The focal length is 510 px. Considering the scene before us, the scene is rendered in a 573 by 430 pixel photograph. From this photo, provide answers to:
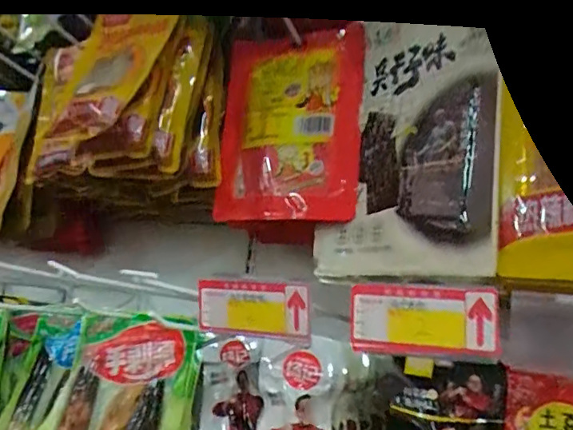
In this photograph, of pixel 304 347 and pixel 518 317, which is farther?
pixel 304 347

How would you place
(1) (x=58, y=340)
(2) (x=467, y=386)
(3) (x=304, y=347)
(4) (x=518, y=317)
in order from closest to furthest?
(4) (x=518, y=317), (2) (x=467, y=386), (3) (x=304, y=347), (1) (x=58, y=340)

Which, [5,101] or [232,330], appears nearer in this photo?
[232,330]

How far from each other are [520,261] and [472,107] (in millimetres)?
134

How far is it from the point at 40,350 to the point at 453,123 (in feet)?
1.884

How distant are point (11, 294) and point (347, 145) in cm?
61.2

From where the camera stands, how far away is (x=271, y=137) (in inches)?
21.59

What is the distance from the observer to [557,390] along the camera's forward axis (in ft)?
1.464

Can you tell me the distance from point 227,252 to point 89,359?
0.283m

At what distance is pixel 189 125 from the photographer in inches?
22.35

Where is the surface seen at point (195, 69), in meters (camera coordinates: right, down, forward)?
(-0.102, -0.163, 0.572)

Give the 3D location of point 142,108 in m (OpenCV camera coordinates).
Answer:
(-0.142, -0.105, 0.503)

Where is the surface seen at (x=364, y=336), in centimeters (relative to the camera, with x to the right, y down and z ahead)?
(5.0, 7.9, 33.2)

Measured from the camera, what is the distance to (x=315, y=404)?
43.8cm

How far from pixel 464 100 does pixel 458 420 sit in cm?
26.2

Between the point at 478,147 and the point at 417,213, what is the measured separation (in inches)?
2.92

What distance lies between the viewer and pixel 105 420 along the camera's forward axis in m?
0.515

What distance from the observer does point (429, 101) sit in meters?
0.461

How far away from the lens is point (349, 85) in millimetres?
543

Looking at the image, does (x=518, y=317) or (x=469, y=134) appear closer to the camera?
(x=518, y=317)

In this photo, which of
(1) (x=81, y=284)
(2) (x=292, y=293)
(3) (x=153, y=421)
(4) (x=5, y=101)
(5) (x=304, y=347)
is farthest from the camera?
(4) (x=5, y=101)

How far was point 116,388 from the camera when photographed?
0.525 meters

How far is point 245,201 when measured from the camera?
0.580m
